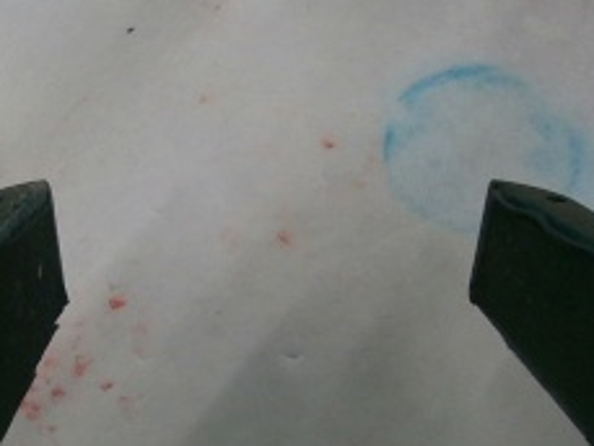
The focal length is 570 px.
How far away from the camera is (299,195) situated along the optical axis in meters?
0.146

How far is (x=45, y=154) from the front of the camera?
0.166 metres

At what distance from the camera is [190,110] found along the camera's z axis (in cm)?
16.5

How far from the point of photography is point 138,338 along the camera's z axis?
0.134 meters

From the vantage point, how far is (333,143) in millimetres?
151

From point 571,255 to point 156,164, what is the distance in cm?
11.2

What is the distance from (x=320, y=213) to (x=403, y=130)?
1.23 inches

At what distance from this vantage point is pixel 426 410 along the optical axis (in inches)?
4.59

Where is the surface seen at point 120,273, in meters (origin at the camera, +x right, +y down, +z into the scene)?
(-0.046, 0.013, 0.143)

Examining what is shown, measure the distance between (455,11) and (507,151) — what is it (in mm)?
48

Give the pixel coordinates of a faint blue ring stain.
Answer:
(483, 151)

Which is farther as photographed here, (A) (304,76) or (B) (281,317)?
(A) (304,76)

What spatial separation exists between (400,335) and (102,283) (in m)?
0.076

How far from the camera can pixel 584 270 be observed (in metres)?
0.077

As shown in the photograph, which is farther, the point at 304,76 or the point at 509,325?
the point at 304,76

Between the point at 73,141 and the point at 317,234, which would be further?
the point at 73,141

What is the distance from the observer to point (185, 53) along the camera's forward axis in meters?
0.176

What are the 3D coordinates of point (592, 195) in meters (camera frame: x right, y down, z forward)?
(0.066, -0.006, 0.134)
